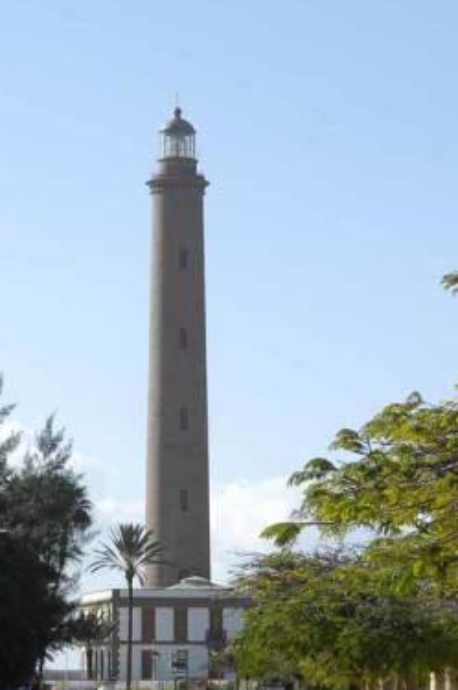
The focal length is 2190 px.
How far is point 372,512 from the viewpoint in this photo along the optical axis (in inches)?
697

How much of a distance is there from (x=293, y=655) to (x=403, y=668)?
329 cm

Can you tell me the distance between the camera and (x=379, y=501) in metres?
17.1

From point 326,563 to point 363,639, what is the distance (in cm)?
495

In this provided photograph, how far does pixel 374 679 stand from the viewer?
40051mm

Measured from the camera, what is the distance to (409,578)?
19436mm

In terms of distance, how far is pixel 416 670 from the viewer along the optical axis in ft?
122

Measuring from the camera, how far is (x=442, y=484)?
50.4 feet

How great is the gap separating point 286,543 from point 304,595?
18.2 metres

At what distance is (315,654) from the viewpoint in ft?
127

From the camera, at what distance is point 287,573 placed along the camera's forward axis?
39717mm

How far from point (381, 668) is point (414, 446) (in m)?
21.3

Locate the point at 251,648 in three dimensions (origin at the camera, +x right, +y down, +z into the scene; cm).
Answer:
(43, 584, 4197)

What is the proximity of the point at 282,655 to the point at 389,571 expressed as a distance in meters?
20.9

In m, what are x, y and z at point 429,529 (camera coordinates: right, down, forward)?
(1.71, 1.56, 18.62)

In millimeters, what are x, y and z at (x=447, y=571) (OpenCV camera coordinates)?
(2182, 2255, 21808)

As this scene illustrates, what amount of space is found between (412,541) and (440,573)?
40.9 inches

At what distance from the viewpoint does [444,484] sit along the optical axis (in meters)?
15.4
